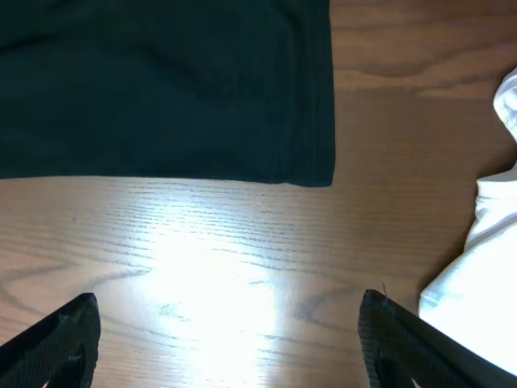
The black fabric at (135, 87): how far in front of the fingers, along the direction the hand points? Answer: Around 24.4 centimetres.
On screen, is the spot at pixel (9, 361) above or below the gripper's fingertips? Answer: Below.
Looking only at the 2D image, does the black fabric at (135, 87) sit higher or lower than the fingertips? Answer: Higher.
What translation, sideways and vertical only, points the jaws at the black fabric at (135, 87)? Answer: Left 8.1 centimetres and up 2.8 centimetres.
